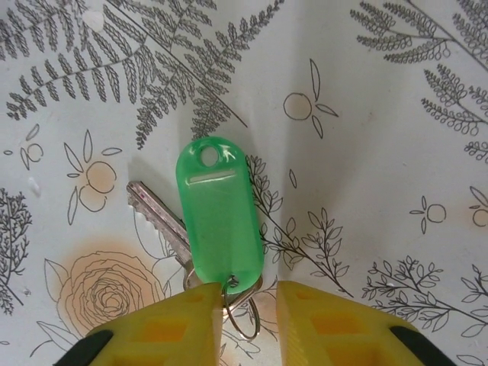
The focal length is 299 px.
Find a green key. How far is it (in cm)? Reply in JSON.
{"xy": [220, 210], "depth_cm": 8.9}
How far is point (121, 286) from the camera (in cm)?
10.2
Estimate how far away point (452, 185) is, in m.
0.087
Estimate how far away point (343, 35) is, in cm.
8.4
